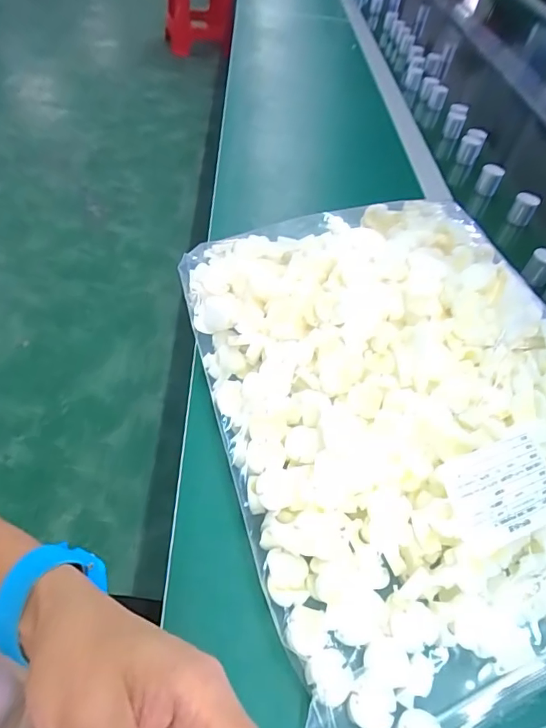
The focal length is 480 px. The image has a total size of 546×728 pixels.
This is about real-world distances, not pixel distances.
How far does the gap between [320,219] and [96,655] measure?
0.402 m

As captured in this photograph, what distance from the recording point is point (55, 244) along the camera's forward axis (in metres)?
1.860

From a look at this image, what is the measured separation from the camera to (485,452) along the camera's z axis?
0.314 m

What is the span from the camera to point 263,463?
337mm

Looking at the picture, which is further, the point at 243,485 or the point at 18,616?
the point at 243,485

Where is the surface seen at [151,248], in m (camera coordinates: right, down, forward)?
(-0.459, -0.437, 1.821)

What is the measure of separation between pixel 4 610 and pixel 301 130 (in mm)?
812

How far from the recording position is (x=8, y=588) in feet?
0.727

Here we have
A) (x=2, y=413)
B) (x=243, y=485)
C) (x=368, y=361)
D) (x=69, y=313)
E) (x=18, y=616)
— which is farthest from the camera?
(x=69, y=313)

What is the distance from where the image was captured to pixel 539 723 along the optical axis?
0.278 metres

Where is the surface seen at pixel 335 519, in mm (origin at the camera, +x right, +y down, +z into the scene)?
(41, 103, 316)

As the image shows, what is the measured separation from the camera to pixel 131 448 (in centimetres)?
121.7

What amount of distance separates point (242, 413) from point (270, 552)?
10.5 cm

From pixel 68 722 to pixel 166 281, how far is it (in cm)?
159.4

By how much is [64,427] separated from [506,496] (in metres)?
1.187

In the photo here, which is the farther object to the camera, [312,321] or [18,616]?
[312,321]

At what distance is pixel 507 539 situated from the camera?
30.2cm

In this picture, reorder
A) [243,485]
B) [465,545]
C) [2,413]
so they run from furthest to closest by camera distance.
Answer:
[2,413], [243,485], [465,545]

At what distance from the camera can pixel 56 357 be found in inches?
57.30

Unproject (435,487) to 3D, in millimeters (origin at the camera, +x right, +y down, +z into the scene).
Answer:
(112, 85, 331)

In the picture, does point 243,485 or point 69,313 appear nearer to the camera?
point 243,485

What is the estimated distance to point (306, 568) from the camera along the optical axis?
1.028 ft

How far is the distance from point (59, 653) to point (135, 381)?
1252 millimetres
